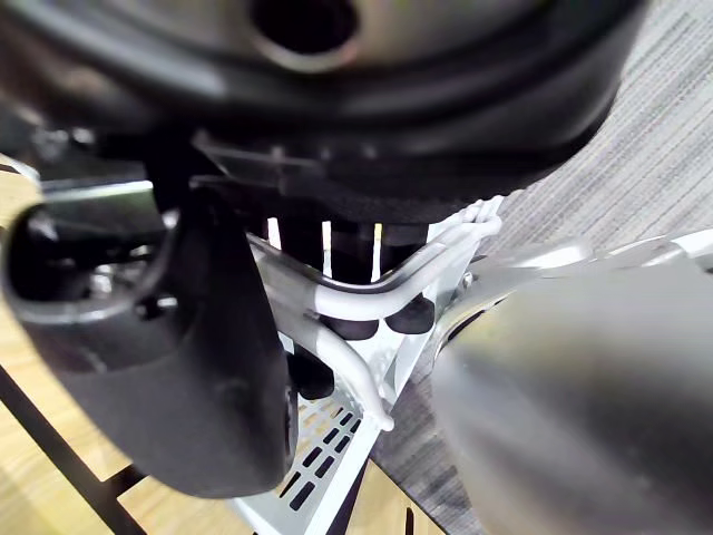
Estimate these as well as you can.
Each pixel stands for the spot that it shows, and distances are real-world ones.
[request] Length of the straight line joining the spot at 612,509 and the spot at 593,201? Round it. Spell it out.
[reply] twenty-five inches
[request] What's the z-distance of the spot at 396,287 from the camera? Round it. Spell it out.
[reply] four inches
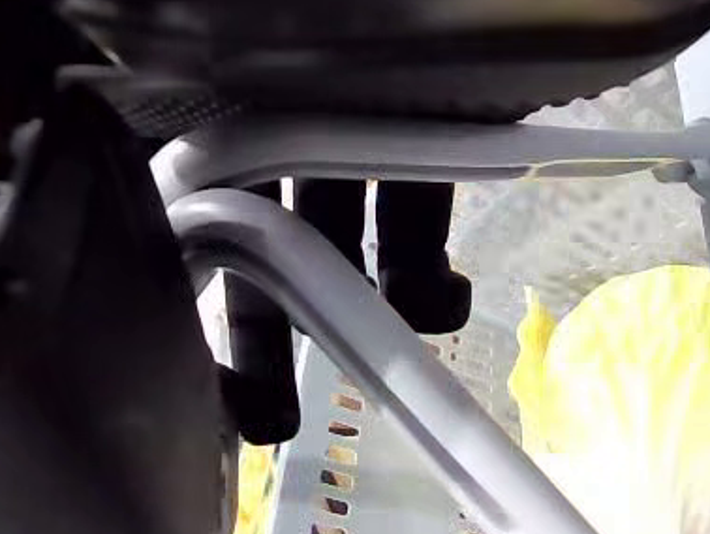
[request] Length of the straight line joining the spot at 417,373 and the spot at 246,232? Round it. Spell it out.
[reply] one inch
[request] What's the z-distance of the spot at 190,126 from the camera? Round it. Spell it out.
[reply] three inches
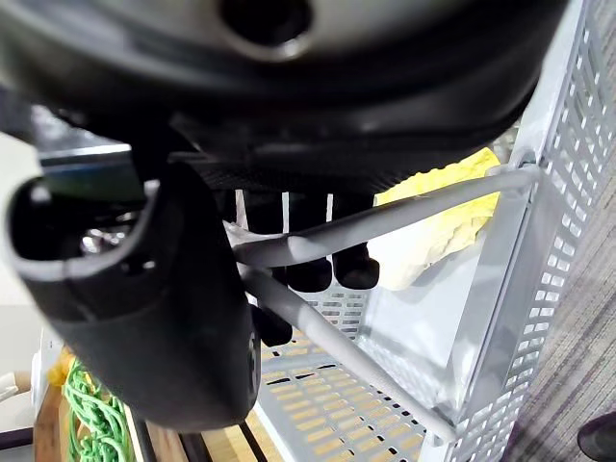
[request] Length of the straight line joining the spot at 534,421 and the spot at 269,384? Round it. Spell it out.
[reply] twenty-eight inches
[request] What's the z-distance of the spot at 428,354 from the camera? Round it. Spell it out.
[reply] twelve inches
